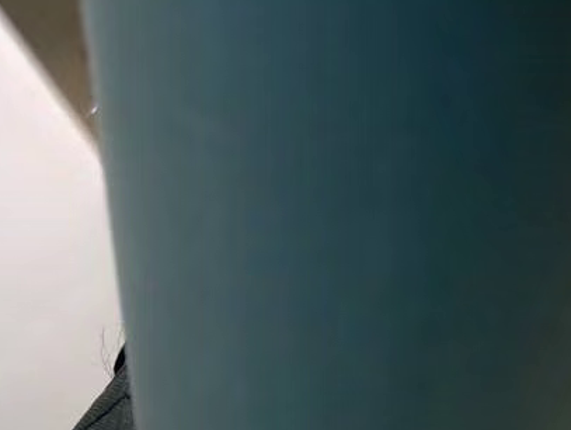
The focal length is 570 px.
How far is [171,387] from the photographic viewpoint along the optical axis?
57 millimetres

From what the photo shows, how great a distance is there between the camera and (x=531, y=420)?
0.06m

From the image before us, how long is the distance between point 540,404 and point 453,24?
3.6 centimetres

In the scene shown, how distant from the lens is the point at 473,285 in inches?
2.01

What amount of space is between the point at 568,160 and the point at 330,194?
20 millimetres

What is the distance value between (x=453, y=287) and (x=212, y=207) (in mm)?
23

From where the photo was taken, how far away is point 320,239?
0.166ft

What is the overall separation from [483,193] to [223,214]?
23 millimetres

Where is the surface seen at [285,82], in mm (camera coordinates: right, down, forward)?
(0, -11, 48)

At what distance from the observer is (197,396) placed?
5.6 cm

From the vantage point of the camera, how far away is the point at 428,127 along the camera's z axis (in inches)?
1.90

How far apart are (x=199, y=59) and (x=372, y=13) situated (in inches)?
0.59

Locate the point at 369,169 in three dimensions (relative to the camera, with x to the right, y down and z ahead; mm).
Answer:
(7, -4, 49)

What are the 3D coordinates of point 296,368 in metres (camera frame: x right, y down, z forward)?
(0.001, 0.015, 0.053)

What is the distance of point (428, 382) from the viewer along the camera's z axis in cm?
5.3

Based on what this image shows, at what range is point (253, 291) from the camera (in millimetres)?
52

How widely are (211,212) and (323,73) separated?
1.6 centimetres

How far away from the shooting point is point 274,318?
0.173 feet
